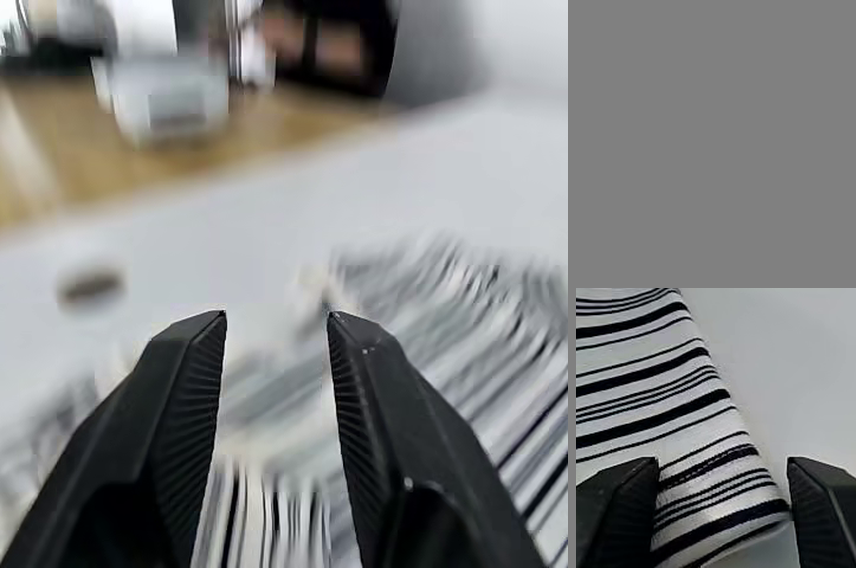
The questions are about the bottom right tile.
1. depth from camera for the sleeve hem at pixel (705, 483)
Give it in m.
0.097 m
2. Can you tell me which is farther away, the point at (652, 462) or the point at (653, 356)?
the point at (653, 356)
3. What distance is the point at (596, 516) from the camera at in m?
0.065 m
4. dist the point at (744, 401) to the sleeve hem at pixel (705, 483) in m?
0.036 m
5. Depth reading at the point at (702, 493) in m?
0.096 m
6. In this picture, how far from the camera is the point at (744, 401) in m?
0.121 m
7. The point at (614, 409) is how far from the camera in m?
0.114 m
